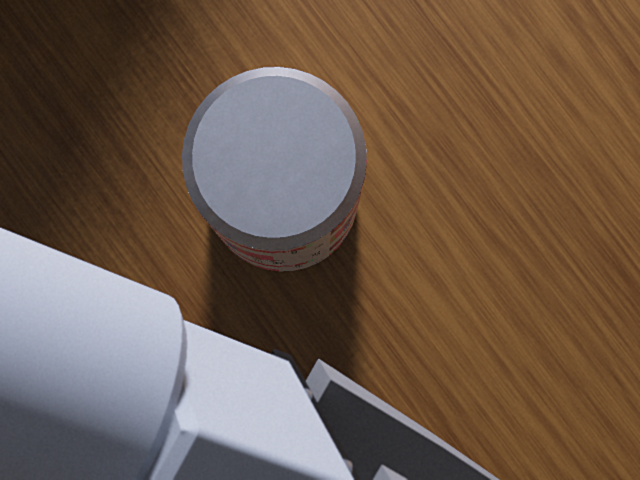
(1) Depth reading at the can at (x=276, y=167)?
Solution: 469 mm
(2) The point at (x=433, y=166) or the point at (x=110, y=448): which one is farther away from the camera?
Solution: the point at (x=433, y=166)
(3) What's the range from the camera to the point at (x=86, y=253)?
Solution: 589 mm
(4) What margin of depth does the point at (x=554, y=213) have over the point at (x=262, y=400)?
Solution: 295 mm
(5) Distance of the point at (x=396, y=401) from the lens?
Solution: 583 mm
